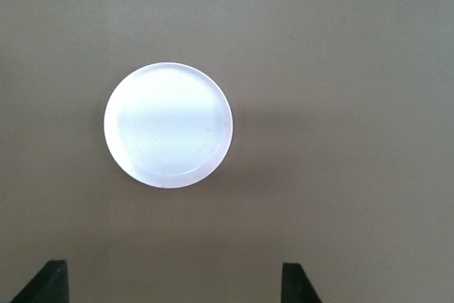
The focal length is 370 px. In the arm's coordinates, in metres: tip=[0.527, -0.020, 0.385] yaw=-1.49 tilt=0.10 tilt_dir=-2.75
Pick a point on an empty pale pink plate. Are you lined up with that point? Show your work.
Empty pale pink plate: pixel (168, 126)
Spot straight below the gripper: (184, 123)
Error right in the picture ≈ -0.024 m
Error up in the picture ≈ -0.003 m
Picture right, in the arm's axes = (cos(yaw), sin(yaw)) = (cos(-1.49), sin(-1.49)) = (0.081, -0.997)
Picture up, in the arm's axes = (-sin(yaw), cos(yaw)) = (0.997, 0.081)
Move = error right * picture right + error up * picture up = -0.024 * (0.081, -0.997) + (-0.003) * (0.997, 0.081) = (-0.005, 0.024) m
New position = tip + move = (0.527, -0.020) + (-0.005, 0.024) = (0.522, 0.004) m
Length of the move = sqrt((-0.005)^2 + 0.024^2) = 0.025 m
Lined up (within 0.02 m)? 0.025 >= 0.02, so no
